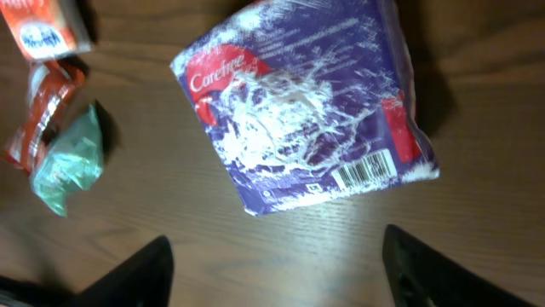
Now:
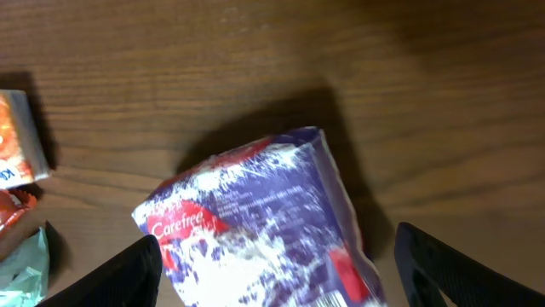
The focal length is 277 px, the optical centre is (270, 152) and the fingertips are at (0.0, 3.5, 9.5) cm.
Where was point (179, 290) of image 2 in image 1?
[218, 149]
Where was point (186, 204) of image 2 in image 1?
[226, 48]
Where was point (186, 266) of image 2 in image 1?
[226, 119]
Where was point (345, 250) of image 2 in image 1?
[400, 102]
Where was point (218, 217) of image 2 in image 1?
[260, 58]
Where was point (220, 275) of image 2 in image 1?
[261, 121]
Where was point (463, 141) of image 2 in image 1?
out of view
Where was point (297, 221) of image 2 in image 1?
[349, 63]
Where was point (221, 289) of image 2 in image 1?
[262, 139]
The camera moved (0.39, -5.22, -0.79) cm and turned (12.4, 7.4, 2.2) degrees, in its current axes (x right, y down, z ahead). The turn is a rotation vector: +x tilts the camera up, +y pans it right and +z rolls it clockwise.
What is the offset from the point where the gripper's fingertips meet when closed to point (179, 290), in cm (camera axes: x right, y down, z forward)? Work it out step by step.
Match in image 1: (218, 149)
Lens distortion: small
Without the rotation = (218, 149) rotated by (-12.4, -7.4, -2.2) degrees = (179, 214)
Shift in y = 214 − 290 = -76 px
Pixels from centre = 214 − 152 = 62 px
Depth = (focal length × move down − pixels from centre × move ahead) / shift = (277 × (-5.22) − 62 × (-0.79)) / (-76) = (-1445.94 − (-48.98)) / (-76) = -1396.96 / (-76) = 18.4 cm
Right of the camera = (x − centre x) × depth / focal length = (179 − 270) × 18.4 / 277 = -6.0 cm
Down from the camera = (y − centre y) × depth / focal length = (290 − 152) × 18.4 / 277 = 9.2 cm
From the fingertips = (right, down, depth) − fingertips = (-6.0, 9.2, 18.4) − (0.0, 3.5, 9.5) = (-6.0, 5.7, 8.9) cm
Is that point where the fingertips would close? no
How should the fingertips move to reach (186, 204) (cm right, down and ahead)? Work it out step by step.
Match in image 1: (226, 48)
Lens distortion: small
Without the rotation = (226, 48) rotated by (-12.4, -7.4, -2.2) degrees = (189, 113)
Shift in y = 113 − 204 = -91 px
Pixels from centre = 113 − 152 = -39 px
Depth = (focal length × move down − pixels from centre × move ahead) / shift = (277 × (-5.22) − (-39) × (-0.79)) / (-91) = (-1445.94 − 30.81) / (-91) = -1476.75 / (-91) = 16.2 cm
Right of the camera = (x − centre x) × depth / focal length = (186 − 270) × 16.2 / 277 = -4.9 cm
Down from the camera = (y − centre y) × depth / focal length = (204 − 152) × 16.2 / 277 = 3.0 cm
From the fingertips = (right, down, depth) − fingertips = (-4.9, 3.0, 16.2) − (0.0, 3.5, 9.5) = (-4.9, -0.5, 6.7) cm
Is that point where the fingertips would close? no
